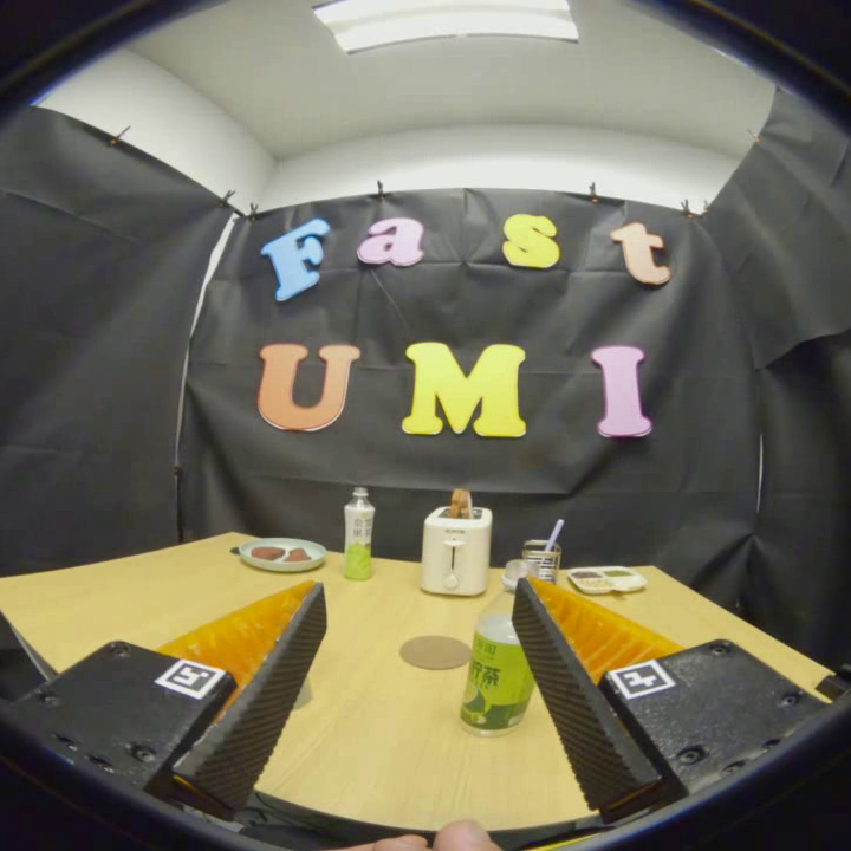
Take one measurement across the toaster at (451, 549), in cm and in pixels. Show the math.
Physical span ≈ 12.3 cm
Opposite edges: (422, 548), (489, 552)
Span in pixels = √((489 - 422)² + (552 - 548)²) = 67 px
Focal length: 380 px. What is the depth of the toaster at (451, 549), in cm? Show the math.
Depth = focal length × physical span / span in pixels = 380 × 12.3 / 67 = 69.8 cm
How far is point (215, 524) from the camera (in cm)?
101.6
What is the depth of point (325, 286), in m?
1.098
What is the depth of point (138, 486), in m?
0.875
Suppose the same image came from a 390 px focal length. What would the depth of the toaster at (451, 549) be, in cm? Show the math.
Depth = focal length × physical span / span in pixels = 390 × 12.3 / 67 = 71.6 cm
